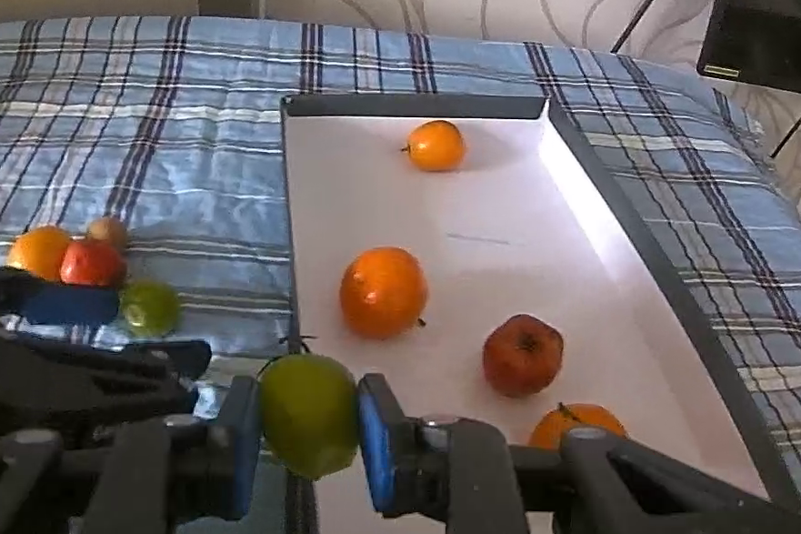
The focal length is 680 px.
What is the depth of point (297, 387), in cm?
13.5
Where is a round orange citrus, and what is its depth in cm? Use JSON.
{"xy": [37, 252], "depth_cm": 31.2}
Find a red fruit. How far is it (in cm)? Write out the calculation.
Location: (522, 350)
Endpoints: (501, 394), (542, 321)
Size in pixels = √((542 - 501)² + (394 - 321)²) = 84 px
True size ≈ 3.4 cm
Depth = focal length · true size / size in pixels = 680 · 3.4 / 84 = 27.5 cm
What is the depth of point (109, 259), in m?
0.313
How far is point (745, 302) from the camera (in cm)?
32.2
